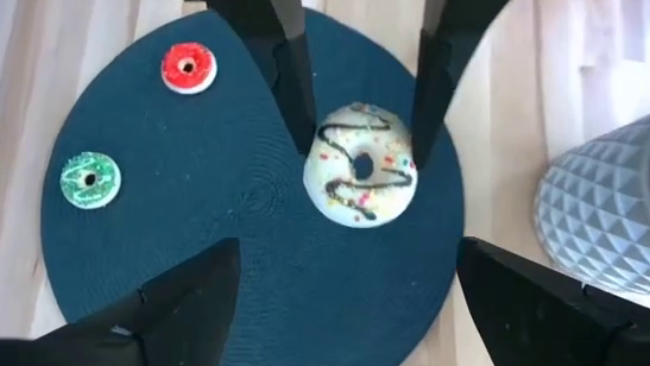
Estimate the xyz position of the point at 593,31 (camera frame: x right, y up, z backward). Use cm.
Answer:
(26.7, 15.1, -38.7)

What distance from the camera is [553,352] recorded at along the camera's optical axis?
70mm

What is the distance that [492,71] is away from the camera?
1.238 feet

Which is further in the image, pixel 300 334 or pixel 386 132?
pixel 300 334

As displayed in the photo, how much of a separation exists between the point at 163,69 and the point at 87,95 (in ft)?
0.266

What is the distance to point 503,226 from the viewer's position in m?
0.348

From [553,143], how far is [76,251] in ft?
1.465

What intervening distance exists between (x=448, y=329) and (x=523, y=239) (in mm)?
106

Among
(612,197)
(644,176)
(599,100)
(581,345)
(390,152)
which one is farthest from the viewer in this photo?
(599,100)

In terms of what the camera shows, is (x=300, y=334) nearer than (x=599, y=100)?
Yes

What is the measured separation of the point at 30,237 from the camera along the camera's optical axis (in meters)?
0.340

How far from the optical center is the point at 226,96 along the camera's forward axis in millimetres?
366

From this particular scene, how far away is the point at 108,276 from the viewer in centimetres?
33.3

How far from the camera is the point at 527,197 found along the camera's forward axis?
0.353 metres

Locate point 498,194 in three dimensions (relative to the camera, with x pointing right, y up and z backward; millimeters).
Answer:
(159, -10, -354)

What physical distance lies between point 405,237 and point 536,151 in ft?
0.490

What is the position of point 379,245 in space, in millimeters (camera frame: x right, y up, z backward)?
(48, -55, -341)

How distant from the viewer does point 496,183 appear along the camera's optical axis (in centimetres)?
35.6

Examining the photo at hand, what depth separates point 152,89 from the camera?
36.6 cm

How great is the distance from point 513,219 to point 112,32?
1.389 ft

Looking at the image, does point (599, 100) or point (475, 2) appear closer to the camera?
point (475, 2)

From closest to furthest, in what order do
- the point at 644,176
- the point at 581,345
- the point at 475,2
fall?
the point at 581,345 → the point at 475,2 → the point at 644,176

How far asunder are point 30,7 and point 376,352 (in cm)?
47.0
